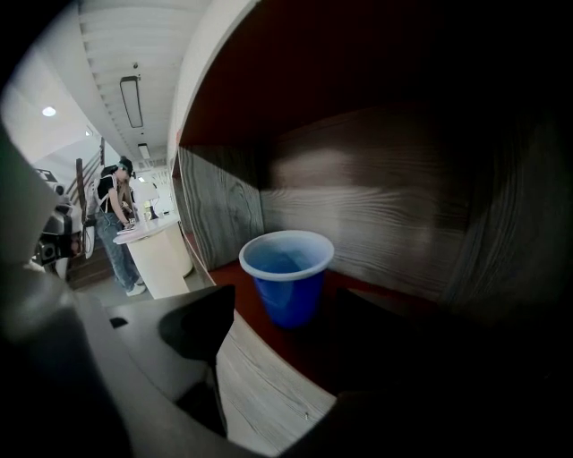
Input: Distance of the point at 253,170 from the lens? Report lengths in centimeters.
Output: approx. 24.9 cm
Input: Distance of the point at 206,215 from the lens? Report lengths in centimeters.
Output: approx. 19.8 cm
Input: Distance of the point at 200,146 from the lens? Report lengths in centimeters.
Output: approx. 17.0 cm
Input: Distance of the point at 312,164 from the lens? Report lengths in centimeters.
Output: approx. 16.9 cm
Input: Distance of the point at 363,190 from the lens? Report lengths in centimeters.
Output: approx. 13.4 cm
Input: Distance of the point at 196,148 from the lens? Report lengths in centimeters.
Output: approx. 16.7 cm
